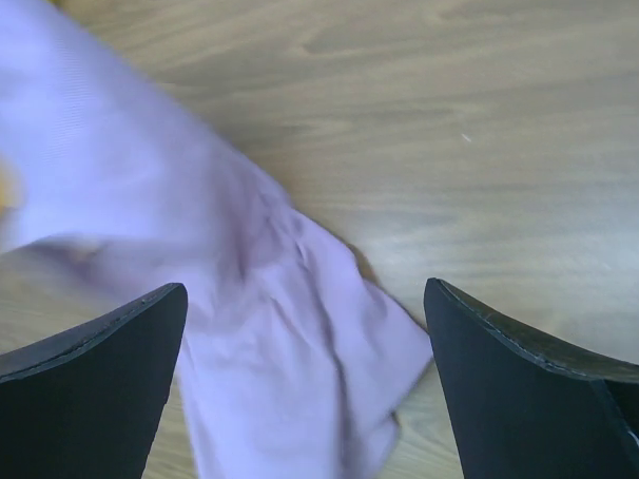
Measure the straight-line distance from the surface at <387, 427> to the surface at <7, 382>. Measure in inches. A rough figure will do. 10in
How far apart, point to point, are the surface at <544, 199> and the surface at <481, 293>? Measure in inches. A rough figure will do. 3in
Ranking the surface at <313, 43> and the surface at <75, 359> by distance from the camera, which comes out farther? the surface at <313, 43>
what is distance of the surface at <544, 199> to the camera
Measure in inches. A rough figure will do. 10in
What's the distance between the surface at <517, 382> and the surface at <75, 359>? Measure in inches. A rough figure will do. 3in
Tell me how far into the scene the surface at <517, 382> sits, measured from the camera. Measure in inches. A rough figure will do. 3in
